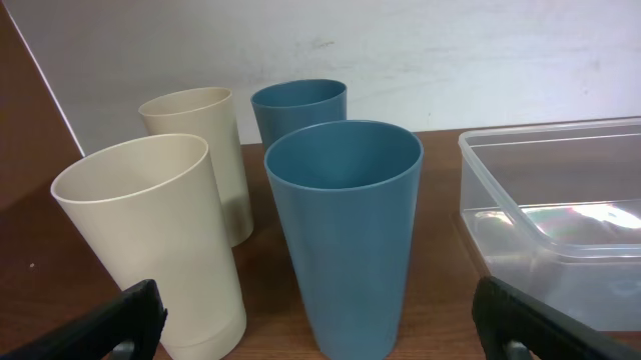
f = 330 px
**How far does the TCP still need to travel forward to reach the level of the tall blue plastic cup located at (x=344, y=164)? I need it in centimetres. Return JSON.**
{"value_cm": 15.1}

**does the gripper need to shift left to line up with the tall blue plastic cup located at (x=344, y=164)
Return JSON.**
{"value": false}

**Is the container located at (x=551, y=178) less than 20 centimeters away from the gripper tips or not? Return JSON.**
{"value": false}

